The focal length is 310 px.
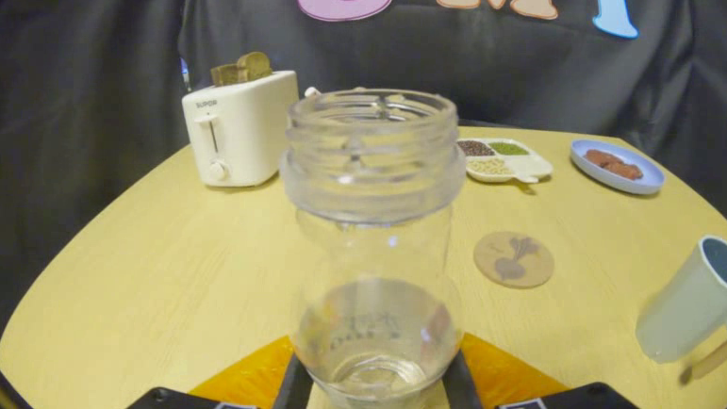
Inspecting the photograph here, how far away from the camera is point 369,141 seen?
65 mm

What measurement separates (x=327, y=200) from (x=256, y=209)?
32.2cm

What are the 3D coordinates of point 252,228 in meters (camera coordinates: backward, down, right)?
(-0.334, 0.030, -0.126)

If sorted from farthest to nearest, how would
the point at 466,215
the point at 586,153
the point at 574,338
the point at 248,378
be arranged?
the point at 586,153, the point at 466,215, the point at 574,338, the point at 248,378

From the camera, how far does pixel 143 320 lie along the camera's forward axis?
0.692 feet

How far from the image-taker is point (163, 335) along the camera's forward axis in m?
0.200

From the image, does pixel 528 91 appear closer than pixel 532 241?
No

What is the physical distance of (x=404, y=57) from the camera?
2.131ft

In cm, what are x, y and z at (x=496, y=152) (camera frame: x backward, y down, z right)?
(-45.2, -9.7, 20.9)

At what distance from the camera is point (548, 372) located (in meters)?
0.158

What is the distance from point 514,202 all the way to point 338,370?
0.336m

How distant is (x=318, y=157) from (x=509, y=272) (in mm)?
248

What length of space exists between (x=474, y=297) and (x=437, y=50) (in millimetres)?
652

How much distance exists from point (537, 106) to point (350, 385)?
829mm

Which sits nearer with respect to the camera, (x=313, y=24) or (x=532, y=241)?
(x=532, y=241)

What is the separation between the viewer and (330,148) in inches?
2.66

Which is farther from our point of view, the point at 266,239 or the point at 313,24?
the point at 313,24

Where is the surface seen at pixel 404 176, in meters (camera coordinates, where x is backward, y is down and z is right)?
(-0.068, -0.007, 0.009)

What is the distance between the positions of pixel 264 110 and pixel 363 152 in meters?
0.359

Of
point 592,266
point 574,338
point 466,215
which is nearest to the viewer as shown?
point 574,338

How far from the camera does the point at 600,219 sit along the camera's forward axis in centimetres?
31.8

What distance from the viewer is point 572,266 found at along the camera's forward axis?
0.253 meters

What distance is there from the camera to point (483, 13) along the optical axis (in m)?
0.569
